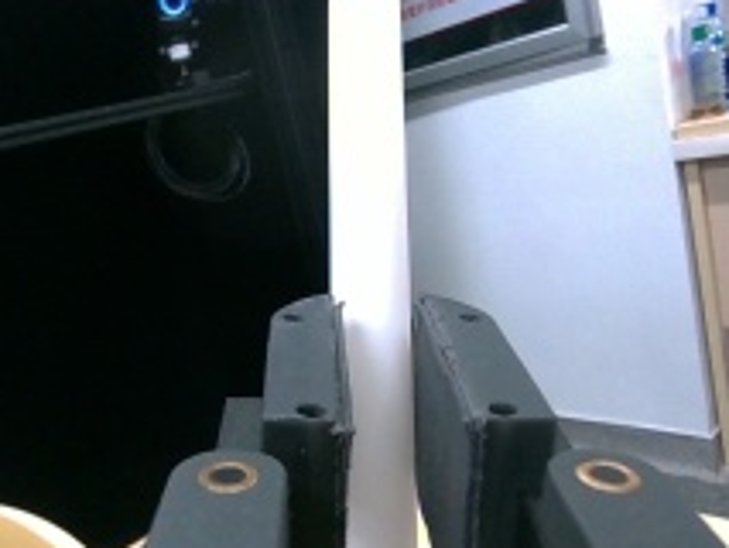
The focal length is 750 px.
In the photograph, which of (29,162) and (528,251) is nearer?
(29,162)

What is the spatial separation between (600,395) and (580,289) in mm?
261

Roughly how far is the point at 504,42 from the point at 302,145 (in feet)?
1.585

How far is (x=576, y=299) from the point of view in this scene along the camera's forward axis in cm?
171.7

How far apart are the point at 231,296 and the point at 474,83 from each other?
73.3cm

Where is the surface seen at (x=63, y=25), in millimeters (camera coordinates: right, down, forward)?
(-595, -489, 1450)

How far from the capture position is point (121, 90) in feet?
5.043

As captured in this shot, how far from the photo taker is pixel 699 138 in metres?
1.425

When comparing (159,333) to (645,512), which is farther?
(159,333)

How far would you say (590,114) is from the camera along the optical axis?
156.8cm

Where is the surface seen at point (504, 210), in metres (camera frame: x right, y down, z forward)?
(0.323, -0.146, 1.770)

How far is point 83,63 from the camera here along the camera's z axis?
147.9 centimetres

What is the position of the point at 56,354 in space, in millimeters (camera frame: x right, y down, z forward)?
(-613, 160, 1433)

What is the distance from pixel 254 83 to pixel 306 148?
0.204m

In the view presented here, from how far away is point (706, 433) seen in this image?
1.612 meters

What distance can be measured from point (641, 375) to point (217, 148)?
107.4cm

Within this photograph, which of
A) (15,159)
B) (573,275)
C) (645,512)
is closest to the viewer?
(645,512)

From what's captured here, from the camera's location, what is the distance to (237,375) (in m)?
1.721

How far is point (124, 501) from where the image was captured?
1531mm

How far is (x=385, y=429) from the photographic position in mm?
93

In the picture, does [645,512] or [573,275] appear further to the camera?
[573,275]

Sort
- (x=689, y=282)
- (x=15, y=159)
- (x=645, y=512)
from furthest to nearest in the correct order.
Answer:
(x=689, y=282), (x=15, y=159), (x=645, y=512)

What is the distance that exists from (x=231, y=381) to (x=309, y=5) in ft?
2.828
